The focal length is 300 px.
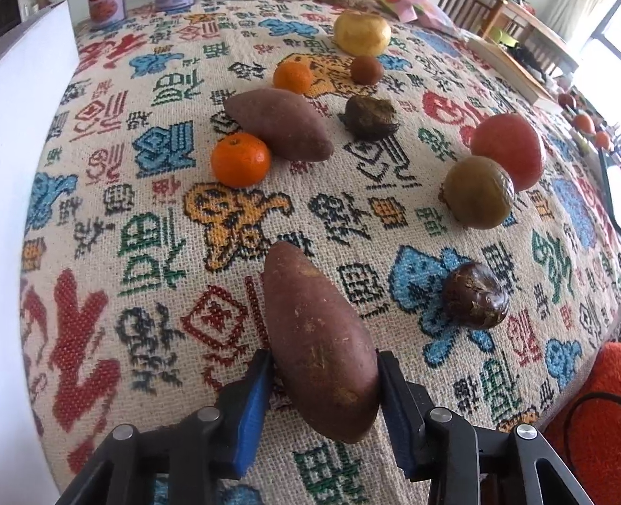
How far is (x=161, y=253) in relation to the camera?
5.58 inches

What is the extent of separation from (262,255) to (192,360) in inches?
2.49

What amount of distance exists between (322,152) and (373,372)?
0.121 metres

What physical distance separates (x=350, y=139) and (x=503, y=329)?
0.169 m

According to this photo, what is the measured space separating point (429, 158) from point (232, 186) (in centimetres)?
15.2

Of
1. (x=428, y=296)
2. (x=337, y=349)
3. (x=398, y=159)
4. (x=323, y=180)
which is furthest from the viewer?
(x=398, y=159)

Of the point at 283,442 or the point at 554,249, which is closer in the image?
the point at 283,442

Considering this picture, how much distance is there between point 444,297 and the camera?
0.144m

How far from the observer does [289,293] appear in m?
0.110

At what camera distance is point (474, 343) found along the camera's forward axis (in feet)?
0.488

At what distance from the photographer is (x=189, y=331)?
0.416 ft

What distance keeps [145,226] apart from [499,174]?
8.35 inches

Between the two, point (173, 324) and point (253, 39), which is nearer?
point (173, 324)

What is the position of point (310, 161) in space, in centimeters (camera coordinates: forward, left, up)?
(17.1, 0.0, 5.5)

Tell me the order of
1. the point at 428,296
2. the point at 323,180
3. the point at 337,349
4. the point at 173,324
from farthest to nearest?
1. the point at 323,180
2. the point at 428,296
3. the point at 173,324
4. the point at 337,349

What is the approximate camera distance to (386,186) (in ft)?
0.618

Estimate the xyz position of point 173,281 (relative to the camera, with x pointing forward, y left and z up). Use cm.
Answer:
(13.6, 6.9, -1.3)

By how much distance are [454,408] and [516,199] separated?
198 millimetres

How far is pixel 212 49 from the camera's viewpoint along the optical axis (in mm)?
247

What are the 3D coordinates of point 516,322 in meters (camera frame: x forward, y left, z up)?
(0.161, -0.140, -0.044)

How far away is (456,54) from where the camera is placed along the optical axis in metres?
0.379

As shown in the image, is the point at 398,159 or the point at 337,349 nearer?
the point at 337,349

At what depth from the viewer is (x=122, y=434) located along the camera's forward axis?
0.058 m
